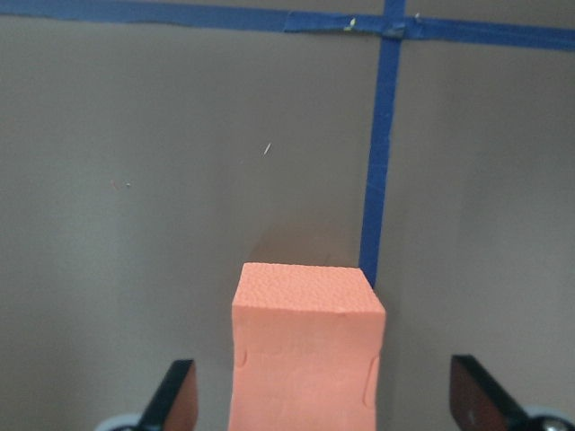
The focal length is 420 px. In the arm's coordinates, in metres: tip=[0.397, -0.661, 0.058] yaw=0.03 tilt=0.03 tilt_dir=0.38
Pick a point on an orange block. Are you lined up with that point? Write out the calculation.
Orange block: pixel (310, 322)
Spot straight below the gripper: (320, 366)
Error right in the image ≈ -0.003 m
Error up in the image ≈ 0.018 m
Image right, in the arm's axes = (cos(yaw), sin(yaw)) = (cos(0.03), sin(0.03)) = (1.000, 0.030)
Image up, in the arm's axes = (-sin(yaw), cos(yaw)) = (-0.030, 1.000)
Move = error right × image right + error up × image up = -0.003 × (1.000, 0.030) + 0.018 × (-0.030, 1.000) = (-0.004, 0.018) m
Goal = tip + move = (0.397, -0.661) + (-0.004, 0.018) = (0.393, -0.643) m
Distance to move = √((-0.004)² + 0.018²) = 0.018 m
Lined up (within 0.02 m)? 0.018 < 0.02, so yes
